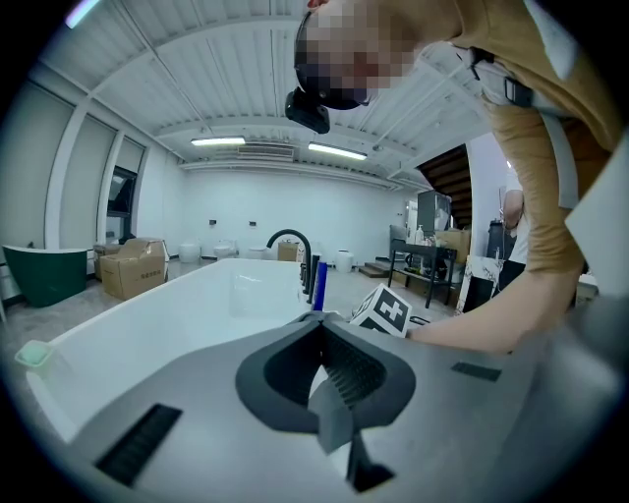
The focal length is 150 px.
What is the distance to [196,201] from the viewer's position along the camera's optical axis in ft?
10.800

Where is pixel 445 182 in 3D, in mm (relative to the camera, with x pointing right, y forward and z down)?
(2887, 2570, -1536)

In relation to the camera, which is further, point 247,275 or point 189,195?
point 189,195

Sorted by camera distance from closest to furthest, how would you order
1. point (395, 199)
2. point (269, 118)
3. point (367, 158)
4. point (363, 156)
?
point (269, 118) < point (363, 156) < point (367, 158) < point (395, 199)

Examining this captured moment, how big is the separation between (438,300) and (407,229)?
9.397 feet

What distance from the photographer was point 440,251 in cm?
167.7

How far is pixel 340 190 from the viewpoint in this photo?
12.840 feet

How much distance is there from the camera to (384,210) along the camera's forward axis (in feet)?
13.767

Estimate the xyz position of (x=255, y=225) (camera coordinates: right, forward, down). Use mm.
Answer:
(-1632, 3664, -639)

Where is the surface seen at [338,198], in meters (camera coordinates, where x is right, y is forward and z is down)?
(0.568, 3.931, -1.404)

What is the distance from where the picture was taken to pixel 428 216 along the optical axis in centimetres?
254.0

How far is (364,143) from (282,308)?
3.307m

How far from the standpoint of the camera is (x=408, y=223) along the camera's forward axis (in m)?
4.311

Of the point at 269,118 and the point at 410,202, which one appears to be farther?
the point at 410,202

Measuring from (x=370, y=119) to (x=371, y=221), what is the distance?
269.8cm

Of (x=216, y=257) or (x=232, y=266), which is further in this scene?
(x=216, y=257)

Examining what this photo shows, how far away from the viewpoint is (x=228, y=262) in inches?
49.37

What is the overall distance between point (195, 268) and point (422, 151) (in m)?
5.192

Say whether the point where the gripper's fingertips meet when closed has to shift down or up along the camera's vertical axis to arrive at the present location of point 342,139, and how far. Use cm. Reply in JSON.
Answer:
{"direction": "up", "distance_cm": 230.0}

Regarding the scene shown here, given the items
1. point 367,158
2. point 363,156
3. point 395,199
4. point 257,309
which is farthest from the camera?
point 395,199

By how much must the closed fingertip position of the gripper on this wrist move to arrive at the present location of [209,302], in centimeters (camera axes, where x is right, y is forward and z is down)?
(-74.7, 74.6, 30.4)

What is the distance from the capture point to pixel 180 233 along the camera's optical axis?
3217mm

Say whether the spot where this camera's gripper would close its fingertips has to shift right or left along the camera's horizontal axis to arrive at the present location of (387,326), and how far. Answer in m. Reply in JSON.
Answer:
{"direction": "right", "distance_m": 0.092}

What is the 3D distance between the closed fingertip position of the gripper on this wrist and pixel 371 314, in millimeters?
116

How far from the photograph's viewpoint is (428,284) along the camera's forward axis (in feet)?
7.333

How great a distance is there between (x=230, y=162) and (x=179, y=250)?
2.451 metres

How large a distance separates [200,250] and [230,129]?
288.4 cm
